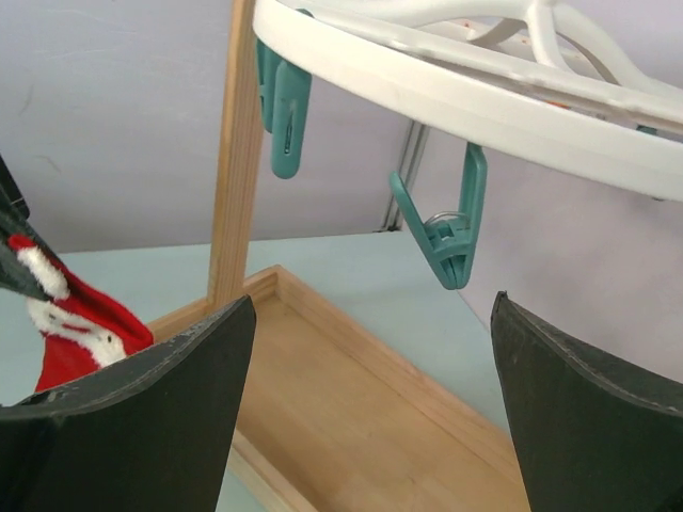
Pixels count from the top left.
Q1. If the robot finishes with the pinched red sock at pixel (94,333) and moves on to the teal clip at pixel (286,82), is its sideways motion in the image to the right or left?
A1. right

Q2. If a sheet were pulled sideways across the picture so it covered the pinched red sock at pixel (94,333) before the teal clip, which side would it come from, right or left?
A2. left

